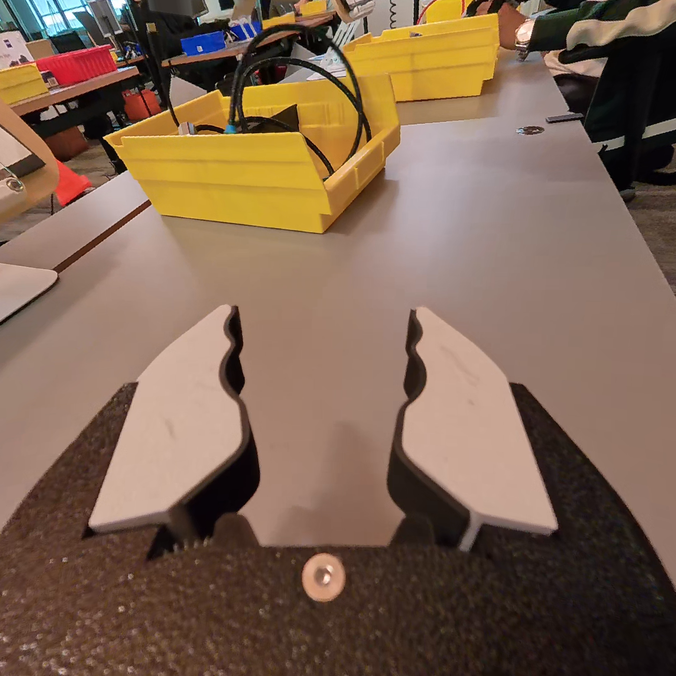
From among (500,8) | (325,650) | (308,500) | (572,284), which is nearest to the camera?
(325,650)

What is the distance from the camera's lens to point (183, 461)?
0.224ft

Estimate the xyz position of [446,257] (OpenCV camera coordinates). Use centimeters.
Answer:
(9.7, -7.2, 31.7)

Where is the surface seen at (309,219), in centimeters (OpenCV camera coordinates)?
(-3.1, -12.5, 36.6)

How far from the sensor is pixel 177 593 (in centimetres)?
4.7

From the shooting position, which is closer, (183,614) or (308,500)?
(183,614)

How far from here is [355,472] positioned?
0.189 metres

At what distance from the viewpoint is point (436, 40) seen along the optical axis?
0.644 meters

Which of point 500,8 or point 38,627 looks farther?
point 500,8

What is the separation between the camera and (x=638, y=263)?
0.275 m

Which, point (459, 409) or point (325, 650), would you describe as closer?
point (325, 650)

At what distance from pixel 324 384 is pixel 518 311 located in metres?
0.150

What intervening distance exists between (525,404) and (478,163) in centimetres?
45.5

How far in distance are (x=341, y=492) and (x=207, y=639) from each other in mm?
147

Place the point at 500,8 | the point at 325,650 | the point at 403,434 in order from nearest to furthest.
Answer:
1. the point at 325,650
2. the point at 403,434
3. the point at 500,8

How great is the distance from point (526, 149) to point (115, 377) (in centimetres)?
53.4

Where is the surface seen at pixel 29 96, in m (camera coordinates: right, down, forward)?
(-1.331, -1.040, 1.463)

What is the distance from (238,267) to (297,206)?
88 mm

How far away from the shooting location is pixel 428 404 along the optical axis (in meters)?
0.083

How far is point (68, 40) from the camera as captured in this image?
449.3 cm

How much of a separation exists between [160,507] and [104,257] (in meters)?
0.453

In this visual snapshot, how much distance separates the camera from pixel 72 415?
243 mm

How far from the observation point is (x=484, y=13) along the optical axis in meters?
0.813
